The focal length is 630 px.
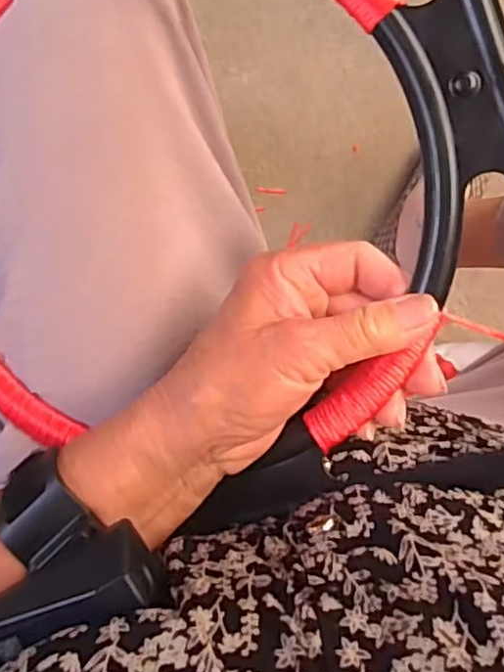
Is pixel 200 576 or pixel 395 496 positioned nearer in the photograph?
pixel 200 576

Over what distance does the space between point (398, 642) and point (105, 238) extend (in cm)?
20.6

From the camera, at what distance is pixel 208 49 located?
821 mm

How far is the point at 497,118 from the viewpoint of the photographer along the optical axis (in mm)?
256

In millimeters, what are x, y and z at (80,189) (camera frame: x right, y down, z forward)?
(-84, -72, 295)

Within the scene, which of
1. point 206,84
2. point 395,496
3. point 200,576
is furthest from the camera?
point 206,84

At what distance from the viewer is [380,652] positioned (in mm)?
205

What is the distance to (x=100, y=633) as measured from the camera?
0.213 metres

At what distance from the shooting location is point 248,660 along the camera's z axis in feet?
0.666

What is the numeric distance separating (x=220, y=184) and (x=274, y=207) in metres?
0.503

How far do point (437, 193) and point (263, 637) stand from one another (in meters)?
0.182

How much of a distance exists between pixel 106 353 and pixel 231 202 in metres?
0.111

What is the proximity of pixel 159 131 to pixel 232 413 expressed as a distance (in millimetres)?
148

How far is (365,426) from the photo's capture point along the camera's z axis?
0.960 ft

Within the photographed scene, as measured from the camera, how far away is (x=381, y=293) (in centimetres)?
28.3

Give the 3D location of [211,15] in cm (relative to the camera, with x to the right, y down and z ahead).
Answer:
(-5.5, -43.2, 80.4)

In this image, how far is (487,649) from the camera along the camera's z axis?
0.686 ft

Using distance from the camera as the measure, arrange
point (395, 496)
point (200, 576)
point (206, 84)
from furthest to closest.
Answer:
point (206, 84) → point (395, 496) → point (200, 576)

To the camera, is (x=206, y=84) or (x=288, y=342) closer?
(x=288, y=342)

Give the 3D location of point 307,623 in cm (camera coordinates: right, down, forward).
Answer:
(1.7, 9.2, 21.6)

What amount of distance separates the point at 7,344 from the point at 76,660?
173 millimetres

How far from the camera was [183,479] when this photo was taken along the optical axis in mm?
283

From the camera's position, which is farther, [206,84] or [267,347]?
[206,84]
